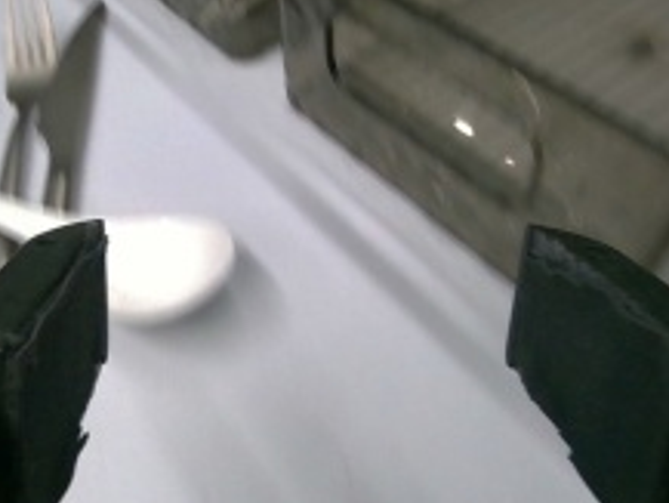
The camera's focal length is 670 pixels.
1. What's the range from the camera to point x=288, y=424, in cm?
Point x=288, y=424 sits about 19 cm away.
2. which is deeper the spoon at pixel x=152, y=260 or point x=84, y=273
The spoon at pixel x=152, y=260, I'd say.
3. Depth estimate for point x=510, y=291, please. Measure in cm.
Maybe 22 cm.
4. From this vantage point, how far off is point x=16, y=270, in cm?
I'd estimate 8 cm.
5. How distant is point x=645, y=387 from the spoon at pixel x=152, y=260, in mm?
Straight line: 163 mm.
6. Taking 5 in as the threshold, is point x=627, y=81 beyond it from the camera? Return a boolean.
True
